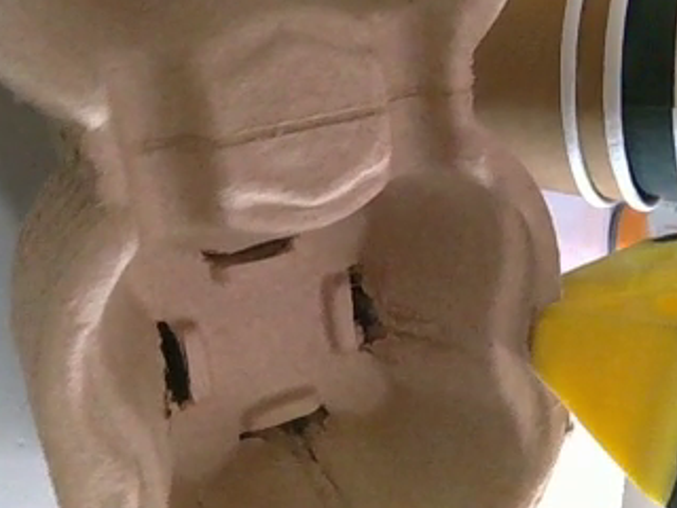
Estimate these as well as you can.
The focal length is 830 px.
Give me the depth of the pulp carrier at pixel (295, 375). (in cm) 16.9 centimeters
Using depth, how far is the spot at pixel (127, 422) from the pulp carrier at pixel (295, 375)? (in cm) 5.2 centimeters
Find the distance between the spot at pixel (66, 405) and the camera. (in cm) 11.5 centimeters
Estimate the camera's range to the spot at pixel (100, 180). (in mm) 114 millimeters
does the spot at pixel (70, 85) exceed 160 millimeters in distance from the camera No
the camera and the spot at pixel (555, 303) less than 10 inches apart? Yes
